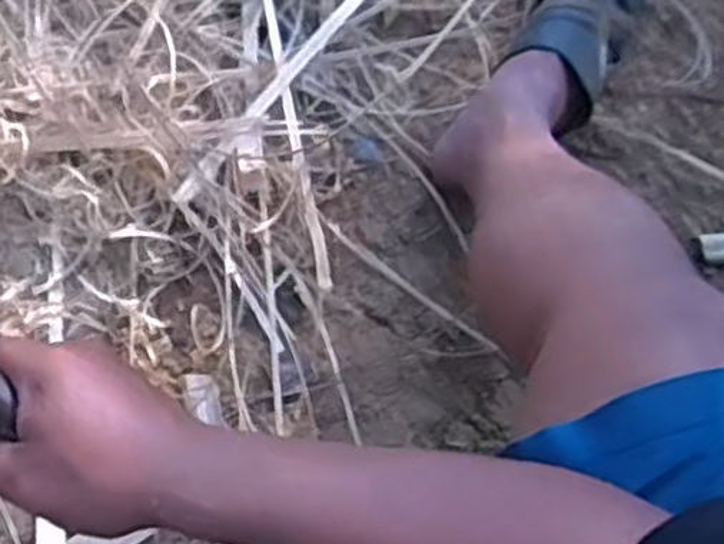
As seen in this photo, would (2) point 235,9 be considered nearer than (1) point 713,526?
No

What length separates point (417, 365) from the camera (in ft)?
2.966

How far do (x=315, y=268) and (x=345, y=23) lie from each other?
0.826 feet

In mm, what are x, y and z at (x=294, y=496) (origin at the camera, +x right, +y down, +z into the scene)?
(-30, 97, 407)

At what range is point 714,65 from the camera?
107.5 cm

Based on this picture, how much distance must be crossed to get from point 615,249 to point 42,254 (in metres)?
0.545

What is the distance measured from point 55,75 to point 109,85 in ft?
0.205

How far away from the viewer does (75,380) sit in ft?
1.406

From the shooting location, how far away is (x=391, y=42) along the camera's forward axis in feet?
3.328

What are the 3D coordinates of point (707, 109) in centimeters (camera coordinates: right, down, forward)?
(36.3, -16.9, 105.4)

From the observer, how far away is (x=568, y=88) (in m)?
0.932

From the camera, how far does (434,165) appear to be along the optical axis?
952 mm

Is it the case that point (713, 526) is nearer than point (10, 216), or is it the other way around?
point (713, 526)

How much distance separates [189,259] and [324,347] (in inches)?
5.94

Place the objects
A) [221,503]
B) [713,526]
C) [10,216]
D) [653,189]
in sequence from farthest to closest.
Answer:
[653,189]
[10,216]
[221,503]
[713,526]

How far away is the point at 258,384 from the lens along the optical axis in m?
0.881

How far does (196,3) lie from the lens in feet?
3.215

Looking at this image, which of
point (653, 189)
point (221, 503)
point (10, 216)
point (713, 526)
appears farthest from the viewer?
point (653, 189)

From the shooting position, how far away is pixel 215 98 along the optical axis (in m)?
0.923

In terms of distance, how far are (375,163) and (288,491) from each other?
0.595m

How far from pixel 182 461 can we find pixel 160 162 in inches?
20.54

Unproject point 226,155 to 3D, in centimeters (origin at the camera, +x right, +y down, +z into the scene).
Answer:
(-12.7, -10.7, 89.8)
